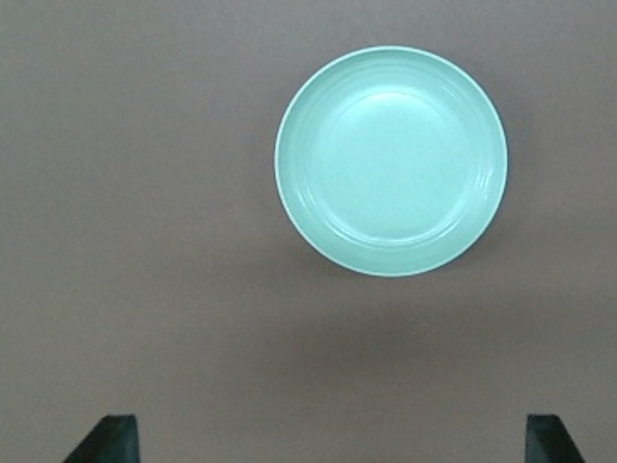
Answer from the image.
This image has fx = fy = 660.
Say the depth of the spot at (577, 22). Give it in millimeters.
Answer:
It's roughly 529 mm from the lens.
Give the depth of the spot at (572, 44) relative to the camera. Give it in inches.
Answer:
Somewhere near 21.0 in.
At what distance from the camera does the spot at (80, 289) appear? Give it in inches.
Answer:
Roughly 25.1 in from the viewpoint.
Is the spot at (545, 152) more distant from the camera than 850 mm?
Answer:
No.
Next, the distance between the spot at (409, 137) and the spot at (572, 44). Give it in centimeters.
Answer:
Around 16.1 cm.
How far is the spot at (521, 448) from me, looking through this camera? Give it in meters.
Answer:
Estimated at 0.615 m.
